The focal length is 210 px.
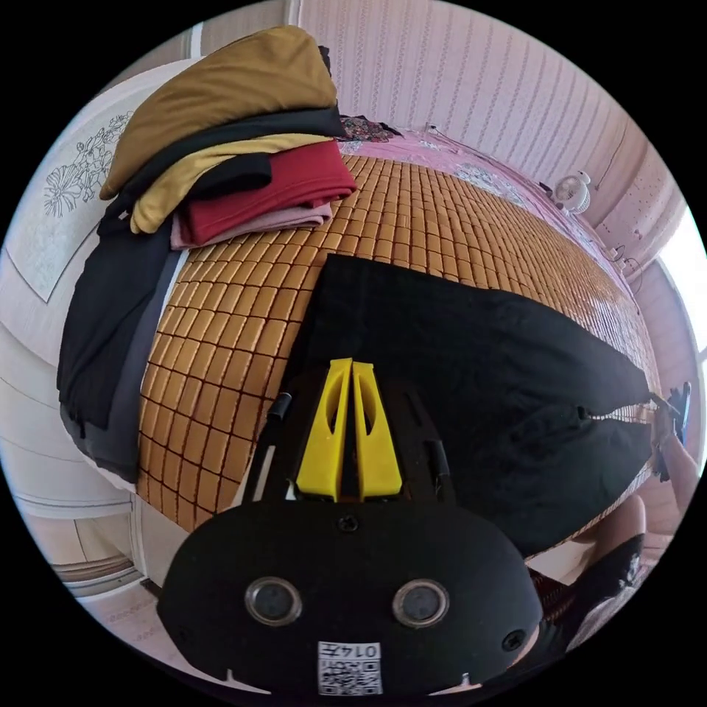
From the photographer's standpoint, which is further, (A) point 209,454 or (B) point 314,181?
(B) point 314,181

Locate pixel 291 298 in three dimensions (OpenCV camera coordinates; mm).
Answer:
(-85, -81, 258)

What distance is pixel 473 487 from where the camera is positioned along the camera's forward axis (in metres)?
0.18

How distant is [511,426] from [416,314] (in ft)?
0.61

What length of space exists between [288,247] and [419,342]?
0.837 ft

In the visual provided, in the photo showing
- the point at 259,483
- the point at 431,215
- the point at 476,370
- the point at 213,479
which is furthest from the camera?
the point at 431,215

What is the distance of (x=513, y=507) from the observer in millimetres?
167

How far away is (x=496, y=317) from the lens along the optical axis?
26.5 centimetres

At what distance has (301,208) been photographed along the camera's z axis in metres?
0.28

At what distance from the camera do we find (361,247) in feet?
1.01

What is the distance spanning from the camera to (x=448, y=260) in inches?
12.44

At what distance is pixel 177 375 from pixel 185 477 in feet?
0.42

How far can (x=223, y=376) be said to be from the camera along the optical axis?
0.717 feet

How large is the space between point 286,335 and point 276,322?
23mm

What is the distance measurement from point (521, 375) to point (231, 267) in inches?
18.19

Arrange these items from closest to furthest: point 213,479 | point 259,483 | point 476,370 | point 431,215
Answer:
point 259,483
point 213,479
point 476,370
point 431,215

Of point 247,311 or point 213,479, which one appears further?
point 247,311

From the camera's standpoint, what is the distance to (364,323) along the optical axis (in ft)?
0.80

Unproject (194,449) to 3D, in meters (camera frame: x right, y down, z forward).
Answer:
(-0.186, 0.103, 0.183)

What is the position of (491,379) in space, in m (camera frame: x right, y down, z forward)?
(0.170, 0.024, 0.226)

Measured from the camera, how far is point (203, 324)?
24.0cm

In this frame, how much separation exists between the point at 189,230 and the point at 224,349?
199mm

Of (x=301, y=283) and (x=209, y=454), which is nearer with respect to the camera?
(x=209, y=454)
